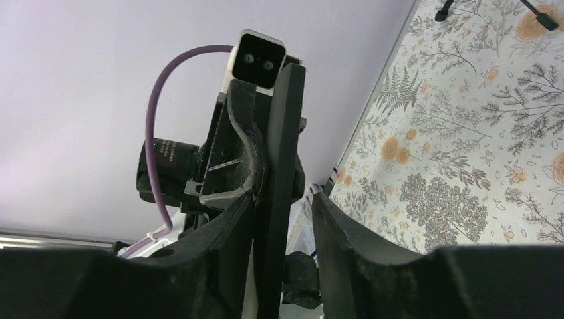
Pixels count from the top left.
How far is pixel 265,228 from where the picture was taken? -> About 13 cm
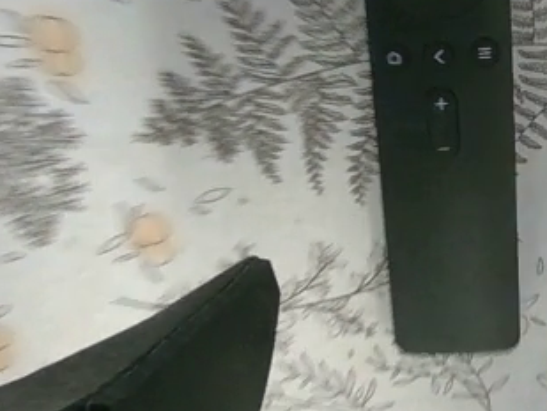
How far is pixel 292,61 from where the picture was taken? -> About 21 cm
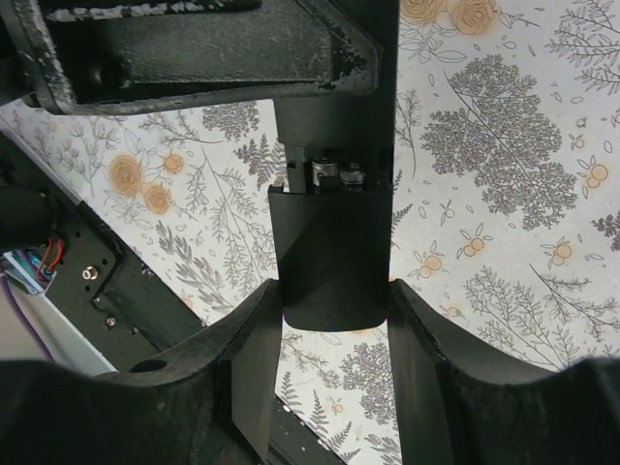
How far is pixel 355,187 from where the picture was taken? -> About 13 cm
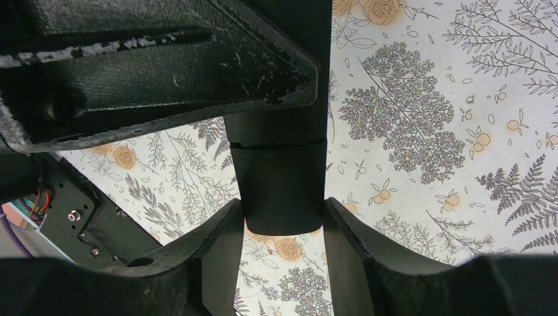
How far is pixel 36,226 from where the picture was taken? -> About 42 cm
